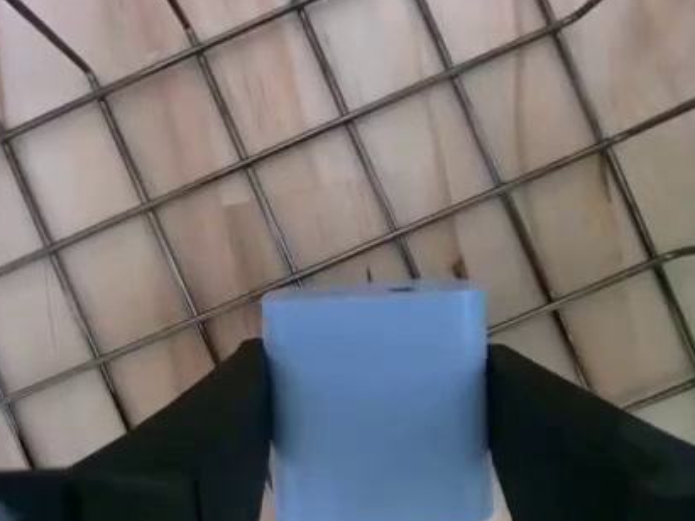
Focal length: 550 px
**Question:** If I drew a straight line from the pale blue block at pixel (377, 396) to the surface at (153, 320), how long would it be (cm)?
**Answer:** 5.9

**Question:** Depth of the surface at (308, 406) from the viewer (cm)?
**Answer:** 9.4

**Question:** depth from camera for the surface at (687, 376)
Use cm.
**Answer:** 12.6

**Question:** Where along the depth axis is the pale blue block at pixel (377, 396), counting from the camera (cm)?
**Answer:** 9.4

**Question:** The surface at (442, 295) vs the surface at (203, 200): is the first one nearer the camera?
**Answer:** yes

